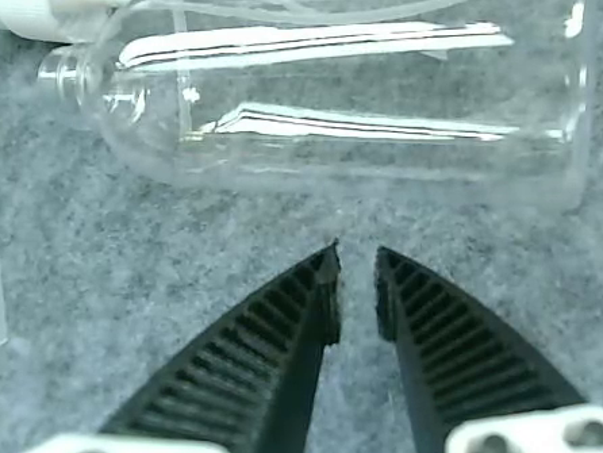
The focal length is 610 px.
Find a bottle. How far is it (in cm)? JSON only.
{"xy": [436, 81], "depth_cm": 13.1}
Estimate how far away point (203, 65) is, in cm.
14.4
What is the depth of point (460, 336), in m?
0.101
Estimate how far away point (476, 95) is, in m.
0.128
